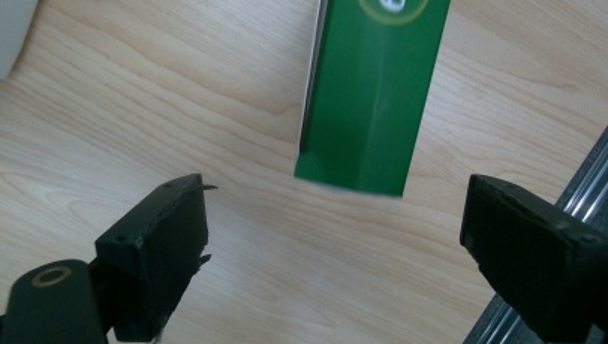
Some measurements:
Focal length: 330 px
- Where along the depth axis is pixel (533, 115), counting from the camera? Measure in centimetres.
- 22.1 centimetres
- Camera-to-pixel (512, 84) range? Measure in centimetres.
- 21.6 centimetres
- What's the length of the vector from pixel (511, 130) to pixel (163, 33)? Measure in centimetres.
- 23.7 centimetres
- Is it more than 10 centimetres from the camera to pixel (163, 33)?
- Yes
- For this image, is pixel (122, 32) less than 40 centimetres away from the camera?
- Yes
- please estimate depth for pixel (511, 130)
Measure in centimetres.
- 22.2 centimetres
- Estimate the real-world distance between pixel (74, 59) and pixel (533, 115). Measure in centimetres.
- 30.1 centimetres
